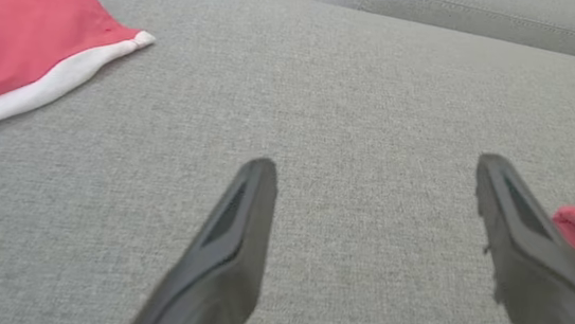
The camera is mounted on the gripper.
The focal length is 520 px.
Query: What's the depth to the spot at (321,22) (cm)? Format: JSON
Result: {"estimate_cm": 41}
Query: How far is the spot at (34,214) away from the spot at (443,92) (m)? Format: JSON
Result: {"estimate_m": 0.25}
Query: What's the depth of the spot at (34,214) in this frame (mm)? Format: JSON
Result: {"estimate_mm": 227}
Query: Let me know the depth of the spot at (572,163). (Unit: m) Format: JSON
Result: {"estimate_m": 0.30}
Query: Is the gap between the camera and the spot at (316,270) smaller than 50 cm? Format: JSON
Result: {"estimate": true}
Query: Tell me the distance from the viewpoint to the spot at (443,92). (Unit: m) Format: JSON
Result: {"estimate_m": 0.34}
